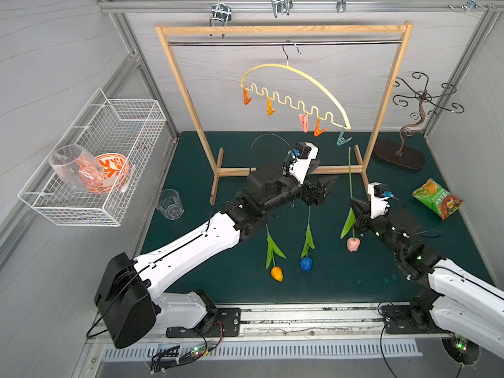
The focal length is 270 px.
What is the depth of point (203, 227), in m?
0.51
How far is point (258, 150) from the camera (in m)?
1.18
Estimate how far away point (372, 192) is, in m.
0.70
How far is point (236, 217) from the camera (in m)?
0.55
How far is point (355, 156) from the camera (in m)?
1.16
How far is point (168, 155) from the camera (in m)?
1.22
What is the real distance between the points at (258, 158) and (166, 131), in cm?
46.2
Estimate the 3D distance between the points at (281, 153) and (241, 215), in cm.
63.5
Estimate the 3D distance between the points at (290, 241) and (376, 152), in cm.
53.7
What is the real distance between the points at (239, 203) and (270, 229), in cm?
39.1
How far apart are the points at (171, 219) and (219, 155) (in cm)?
31.3
